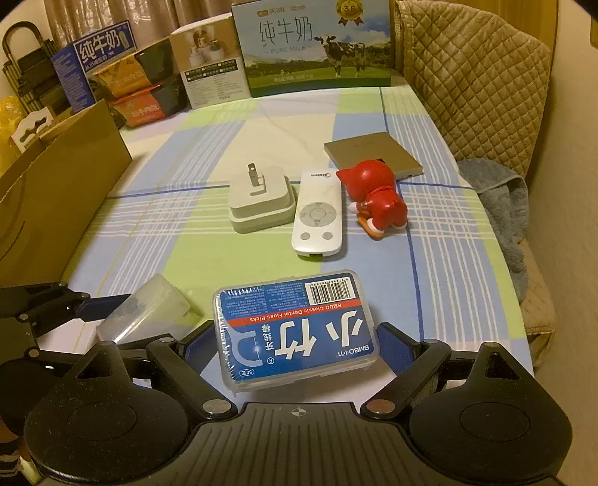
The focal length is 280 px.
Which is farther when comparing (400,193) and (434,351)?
(400,193)

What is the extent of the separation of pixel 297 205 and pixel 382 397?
0.210 meters

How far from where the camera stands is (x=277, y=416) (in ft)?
0.180

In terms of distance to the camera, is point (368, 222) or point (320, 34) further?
point (320, 34)

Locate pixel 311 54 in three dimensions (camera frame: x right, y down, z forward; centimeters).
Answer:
(2.3, -36.5, 40.5)

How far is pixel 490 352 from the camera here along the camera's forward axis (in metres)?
0.072

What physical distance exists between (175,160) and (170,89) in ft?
0.752

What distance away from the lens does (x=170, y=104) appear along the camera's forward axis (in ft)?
1.576

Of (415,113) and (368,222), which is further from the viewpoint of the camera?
(415,113)

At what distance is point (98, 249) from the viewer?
0.279 metres

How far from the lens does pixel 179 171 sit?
34.8cm

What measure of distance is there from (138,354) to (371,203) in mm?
199

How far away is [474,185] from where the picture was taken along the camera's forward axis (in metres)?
0.554

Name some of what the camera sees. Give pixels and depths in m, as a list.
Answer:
- plaid cloth [449, 262]: 0.207 m
- blue label [295, 329]: 0.124 m

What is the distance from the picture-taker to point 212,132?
0.406 meters

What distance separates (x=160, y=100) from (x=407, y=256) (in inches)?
21.60

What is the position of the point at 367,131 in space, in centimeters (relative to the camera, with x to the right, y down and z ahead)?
(9.3, -17.1, 34.4)

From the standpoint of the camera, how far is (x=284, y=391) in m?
0.159
